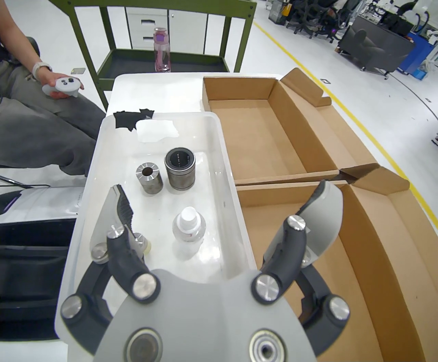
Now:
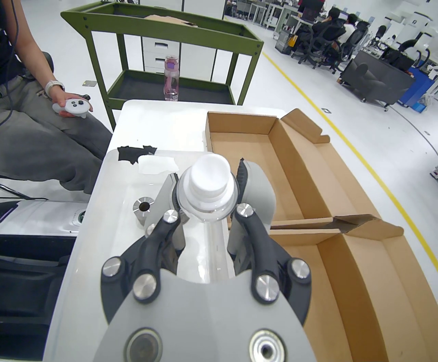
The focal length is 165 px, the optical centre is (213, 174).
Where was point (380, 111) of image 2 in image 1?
[380, 79]
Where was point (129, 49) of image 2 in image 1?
[115, 29]
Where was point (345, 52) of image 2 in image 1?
[342, 19]
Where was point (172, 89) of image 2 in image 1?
[163, 65]
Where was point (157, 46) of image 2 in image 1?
[144, 23]
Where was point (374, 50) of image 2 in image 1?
[372, 17]
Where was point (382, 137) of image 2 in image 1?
[383, 106]
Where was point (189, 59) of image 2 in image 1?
[179, 33]
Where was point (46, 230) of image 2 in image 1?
[52, 214]
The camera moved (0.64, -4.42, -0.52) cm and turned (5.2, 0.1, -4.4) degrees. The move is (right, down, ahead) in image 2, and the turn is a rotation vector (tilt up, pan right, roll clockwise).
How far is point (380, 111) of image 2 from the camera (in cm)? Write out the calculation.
In image 1: (380, 79)
Lens distortion: too large to triangulate
Estimated depth ~ 270.4 cm
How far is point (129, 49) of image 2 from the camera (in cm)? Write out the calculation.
In image 1: (115, 29)
Lens distortion: too large to triangulate
Estimated depth ~ 239.7 cm
